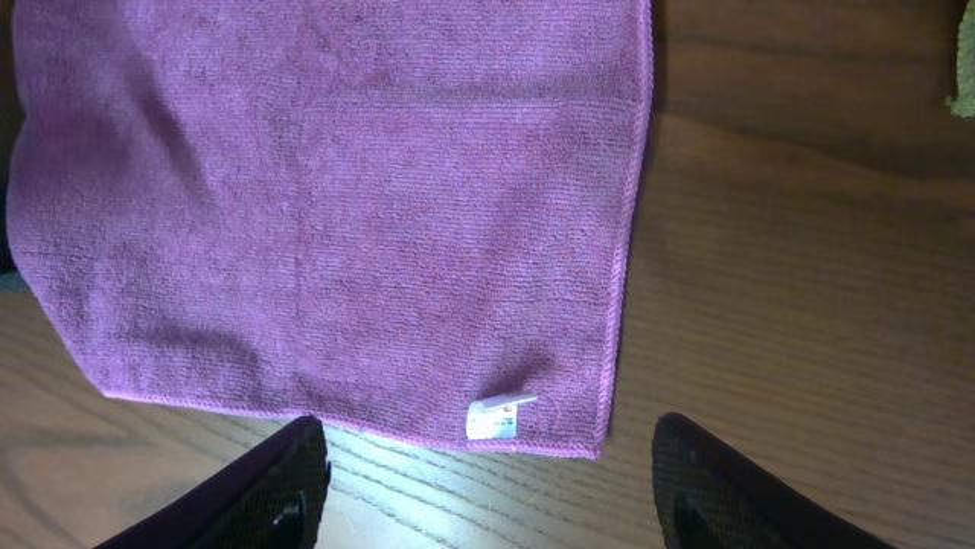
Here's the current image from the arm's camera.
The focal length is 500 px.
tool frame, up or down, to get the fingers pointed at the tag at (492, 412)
Down

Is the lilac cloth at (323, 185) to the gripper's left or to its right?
Left

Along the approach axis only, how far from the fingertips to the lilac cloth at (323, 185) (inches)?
5.4 in

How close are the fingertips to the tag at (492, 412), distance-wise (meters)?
0.106 m

